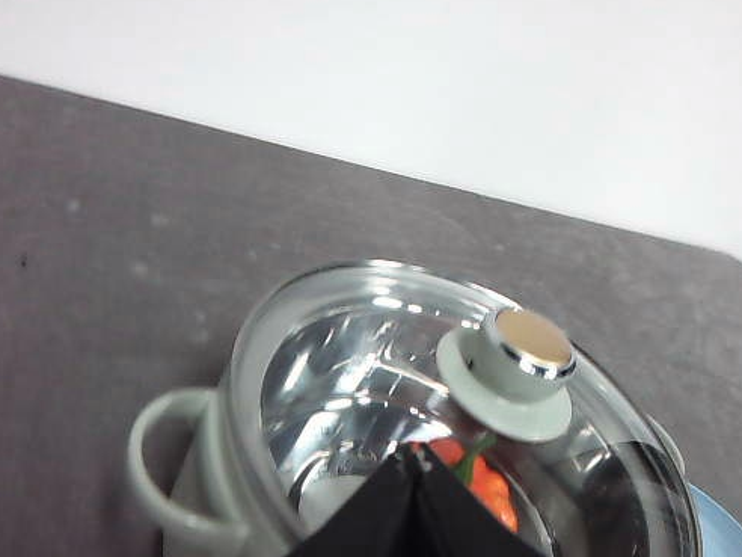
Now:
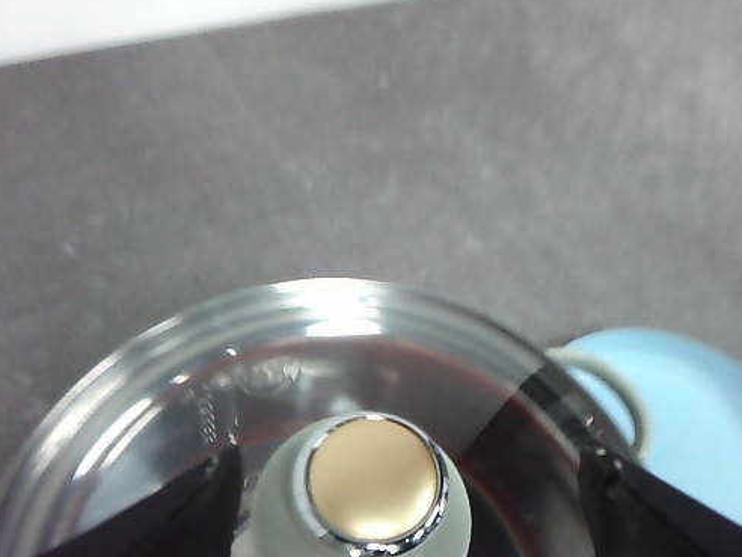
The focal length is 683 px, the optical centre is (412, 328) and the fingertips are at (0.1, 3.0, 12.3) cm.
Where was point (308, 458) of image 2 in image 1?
[495, 314]
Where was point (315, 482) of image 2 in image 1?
[500, 323]
